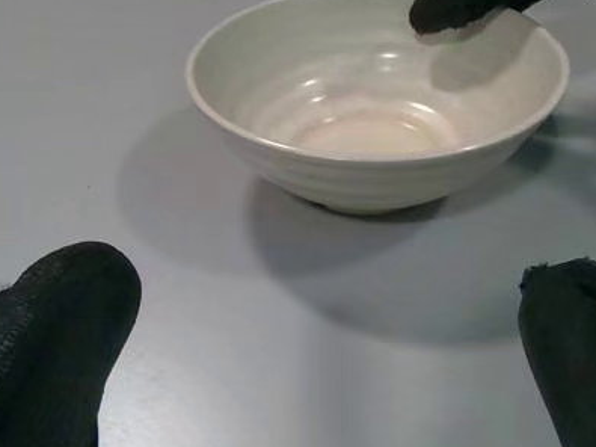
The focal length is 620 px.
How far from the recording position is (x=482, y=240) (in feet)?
0.850

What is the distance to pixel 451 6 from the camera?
287 millimetres

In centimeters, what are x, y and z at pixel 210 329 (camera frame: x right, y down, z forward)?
(-3.4, 4.1, 23.6)

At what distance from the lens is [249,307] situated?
0.796ft

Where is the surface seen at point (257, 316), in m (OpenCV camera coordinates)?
(-0.016, 0.037, 0.240)

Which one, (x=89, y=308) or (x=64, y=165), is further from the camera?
(x=64, y=165)

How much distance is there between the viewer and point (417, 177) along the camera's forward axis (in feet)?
0.769

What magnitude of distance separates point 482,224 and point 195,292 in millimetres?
125

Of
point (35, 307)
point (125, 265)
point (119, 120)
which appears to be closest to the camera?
point (35, 307)

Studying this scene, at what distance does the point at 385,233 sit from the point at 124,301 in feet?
0.603

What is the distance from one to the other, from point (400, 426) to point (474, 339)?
0.046m

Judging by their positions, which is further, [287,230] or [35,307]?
[287,230]

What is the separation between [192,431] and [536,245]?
0.157 m

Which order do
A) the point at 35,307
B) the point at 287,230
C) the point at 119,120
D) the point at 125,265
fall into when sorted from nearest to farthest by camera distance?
the point at 35,307 → the point at 125,265 → the point at 287,230 → the point at 119,120

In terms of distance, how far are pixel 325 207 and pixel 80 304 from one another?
20.9 centimetres

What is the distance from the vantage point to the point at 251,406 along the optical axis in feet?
0.694

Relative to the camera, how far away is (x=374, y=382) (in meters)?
0.216

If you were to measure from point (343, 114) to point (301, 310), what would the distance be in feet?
0.412

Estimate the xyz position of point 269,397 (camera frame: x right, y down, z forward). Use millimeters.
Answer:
(-10, 61, 214)

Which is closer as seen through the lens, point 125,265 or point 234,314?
point 125,265

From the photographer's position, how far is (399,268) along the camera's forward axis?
252mm

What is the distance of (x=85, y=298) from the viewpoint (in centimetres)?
8.0

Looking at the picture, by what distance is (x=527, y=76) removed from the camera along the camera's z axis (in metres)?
0.279
